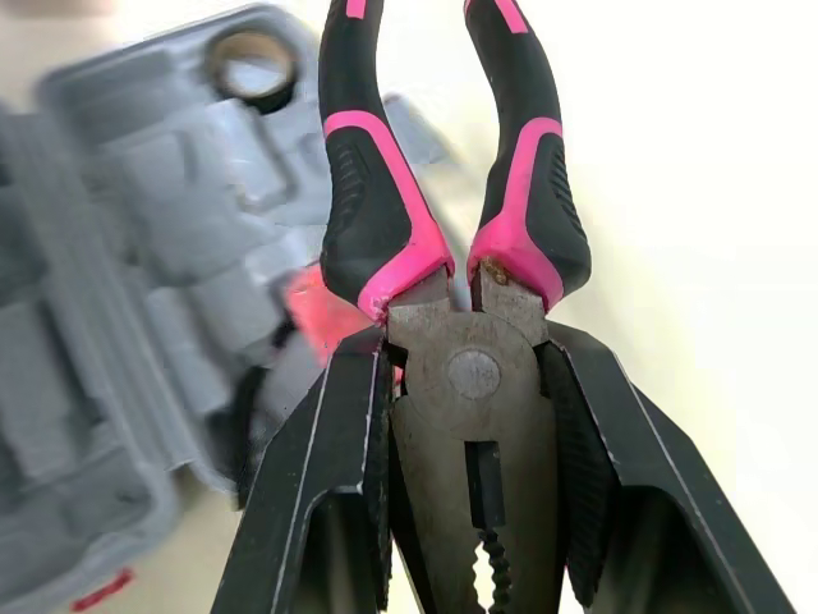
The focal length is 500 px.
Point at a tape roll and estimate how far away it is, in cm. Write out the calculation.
Position in the image: (257, 51)
Edges: (211, 49), (292, 86)
Size in the image = sqrt((292 - 211)^2 + (86 - 49)^2) = 89 px
Actual size: about 4.3 cm
Distance = focal length * actual size / size in the image = 500 * 4.3 / 89 = 24.2 cm
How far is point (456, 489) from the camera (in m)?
0.072
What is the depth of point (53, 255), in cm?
19.5
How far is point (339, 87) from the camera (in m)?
0.099
